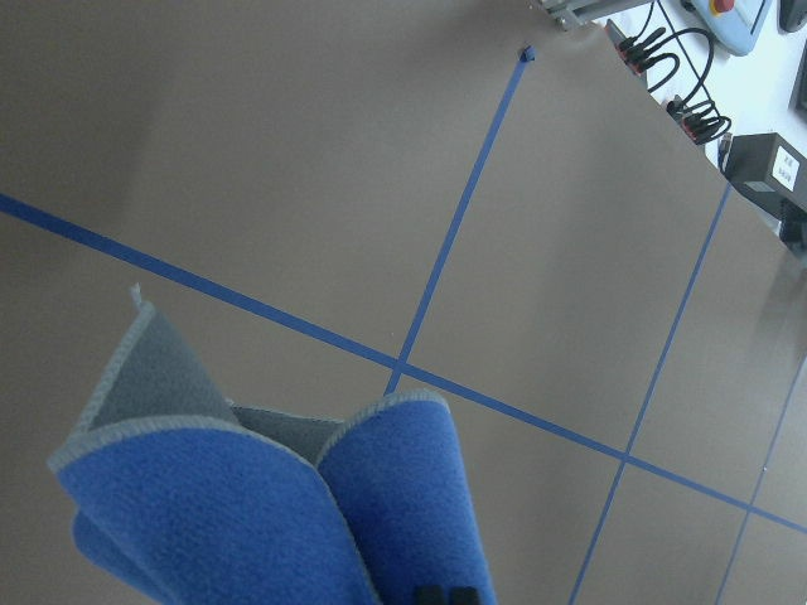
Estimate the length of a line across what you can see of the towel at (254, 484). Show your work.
True size ≈ 11.3 cm
Edge pixels: (75, 427), (484, 557)
Size in the image = √((484 − 75)² + (557 − 427)²) = 429 px
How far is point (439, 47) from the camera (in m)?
0.516
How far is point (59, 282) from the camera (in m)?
0.383
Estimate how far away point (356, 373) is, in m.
0.520
